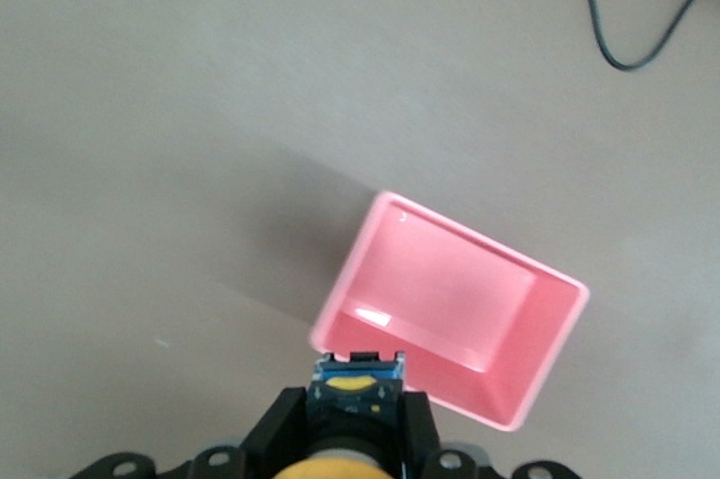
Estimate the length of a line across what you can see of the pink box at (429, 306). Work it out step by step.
Physical size ≈ 15.0 cm
Edge pixels: (344, 266), (552, 365)
Size in pixels = √((552 − 344)² + (365 − 266)²) = 230 px
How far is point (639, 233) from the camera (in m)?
0.394
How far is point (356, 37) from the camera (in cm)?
36.2
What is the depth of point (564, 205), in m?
0.388
